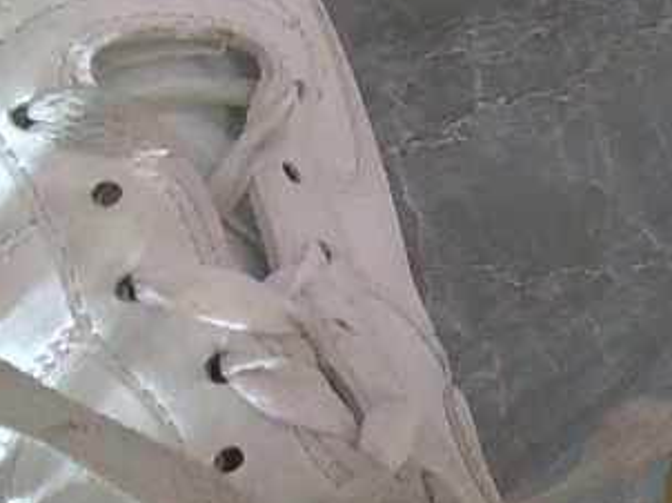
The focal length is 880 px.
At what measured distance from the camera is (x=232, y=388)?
110 mm

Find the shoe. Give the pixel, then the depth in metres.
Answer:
(78, 141), 0.117 metres

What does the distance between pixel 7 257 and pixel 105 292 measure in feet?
0.054

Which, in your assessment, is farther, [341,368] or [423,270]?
[423,270]

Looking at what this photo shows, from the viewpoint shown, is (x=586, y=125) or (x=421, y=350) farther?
(x=586, y=125)

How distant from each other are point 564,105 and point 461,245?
0.056 metres

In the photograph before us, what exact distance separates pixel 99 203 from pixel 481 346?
134 millimetres

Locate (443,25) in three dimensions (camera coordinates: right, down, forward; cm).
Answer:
(2.9, -5.9, 23.5)

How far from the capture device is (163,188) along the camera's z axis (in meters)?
0.117

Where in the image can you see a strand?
[624, 448]

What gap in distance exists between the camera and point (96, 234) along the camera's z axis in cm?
11.5

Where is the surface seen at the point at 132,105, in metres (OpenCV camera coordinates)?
(-0.027, -0.019, 0.120)

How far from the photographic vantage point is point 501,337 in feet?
0.757

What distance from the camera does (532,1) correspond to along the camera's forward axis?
9.83 inches

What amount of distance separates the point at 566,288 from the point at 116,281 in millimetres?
159

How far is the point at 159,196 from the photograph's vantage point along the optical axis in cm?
11.6

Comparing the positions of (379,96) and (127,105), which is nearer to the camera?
(127,105)

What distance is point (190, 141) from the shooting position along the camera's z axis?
0.125 metres

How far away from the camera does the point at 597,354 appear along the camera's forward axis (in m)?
0.245
